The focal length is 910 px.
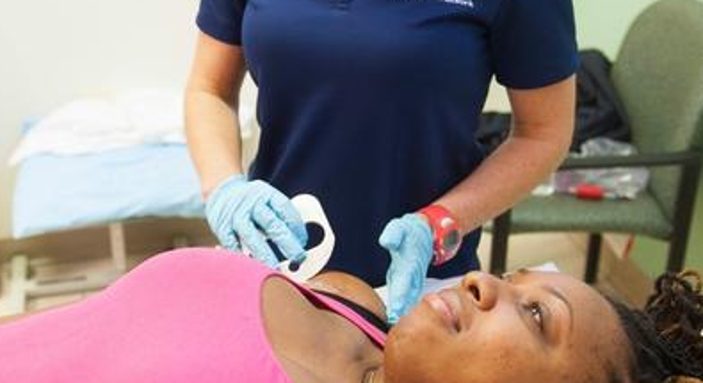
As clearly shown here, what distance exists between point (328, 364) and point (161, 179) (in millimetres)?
1456

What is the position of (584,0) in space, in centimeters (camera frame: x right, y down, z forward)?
(74, -61, 295)

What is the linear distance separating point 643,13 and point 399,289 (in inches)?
61.1

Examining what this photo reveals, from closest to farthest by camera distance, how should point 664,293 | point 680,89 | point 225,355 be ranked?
1. point 225,355
2. point 664,293
3. point 680,89

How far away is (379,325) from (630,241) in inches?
53.9

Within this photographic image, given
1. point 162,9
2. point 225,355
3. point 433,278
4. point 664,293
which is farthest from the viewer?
point 162,9

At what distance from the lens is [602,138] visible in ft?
8.26

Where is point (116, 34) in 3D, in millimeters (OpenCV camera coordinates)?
(-723, -481, 2747)

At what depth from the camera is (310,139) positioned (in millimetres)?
1351

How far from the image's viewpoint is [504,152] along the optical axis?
1.40 metres

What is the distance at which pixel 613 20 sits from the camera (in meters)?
2.79

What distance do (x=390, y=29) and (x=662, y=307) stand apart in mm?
505

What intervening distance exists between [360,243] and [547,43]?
1.36ft

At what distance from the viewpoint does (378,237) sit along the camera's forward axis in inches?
56.1

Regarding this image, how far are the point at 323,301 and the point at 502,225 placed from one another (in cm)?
109

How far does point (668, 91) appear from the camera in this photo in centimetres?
238

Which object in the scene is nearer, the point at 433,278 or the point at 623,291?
the point at 433,278

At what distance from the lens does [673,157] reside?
220 centimetres

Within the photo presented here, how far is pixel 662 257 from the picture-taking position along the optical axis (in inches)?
104

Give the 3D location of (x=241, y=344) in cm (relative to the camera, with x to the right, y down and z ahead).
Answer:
(-13, 17, 105)

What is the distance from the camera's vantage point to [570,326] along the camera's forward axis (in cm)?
111

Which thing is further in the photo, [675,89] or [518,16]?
[675,89]

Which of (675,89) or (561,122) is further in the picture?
(675,89)
